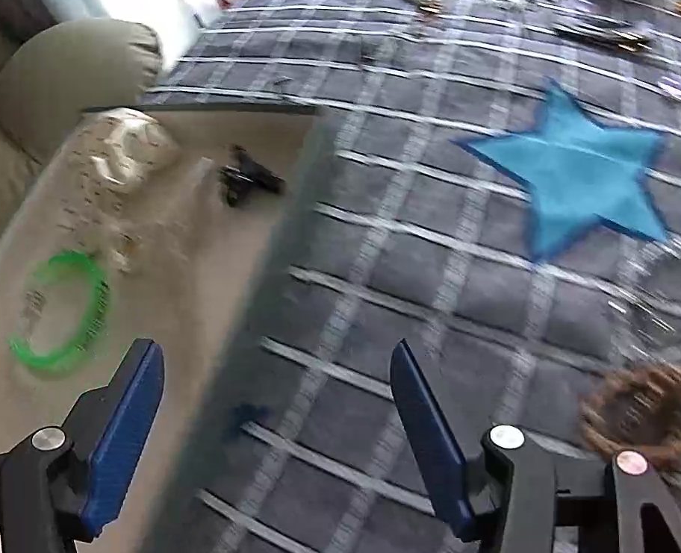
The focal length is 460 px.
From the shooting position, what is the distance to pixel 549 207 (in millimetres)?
218

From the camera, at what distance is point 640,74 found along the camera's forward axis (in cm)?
24.3

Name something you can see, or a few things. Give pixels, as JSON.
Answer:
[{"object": "brown woven ring", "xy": [650, 413]}, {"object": "bangle", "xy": [64, 313]}]

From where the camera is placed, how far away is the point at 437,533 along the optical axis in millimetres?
163

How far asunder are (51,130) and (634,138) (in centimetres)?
60.9

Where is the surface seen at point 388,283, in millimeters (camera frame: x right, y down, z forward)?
(23, 4, 217)

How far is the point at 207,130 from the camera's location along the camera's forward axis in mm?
268

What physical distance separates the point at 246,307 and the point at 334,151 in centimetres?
11.1

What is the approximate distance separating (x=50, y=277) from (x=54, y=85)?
41.2 cm

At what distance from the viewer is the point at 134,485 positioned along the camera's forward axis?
19.0cm

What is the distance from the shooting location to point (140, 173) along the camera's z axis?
0.791 feet

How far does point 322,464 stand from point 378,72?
242 mm

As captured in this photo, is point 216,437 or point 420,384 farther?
point 216,437

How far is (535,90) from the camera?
0.830 feet

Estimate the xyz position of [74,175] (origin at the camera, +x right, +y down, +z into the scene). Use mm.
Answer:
(-178, -66, 267)

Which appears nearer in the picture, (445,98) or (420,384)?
(420,384)

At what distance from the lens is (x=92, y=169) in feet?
0.766
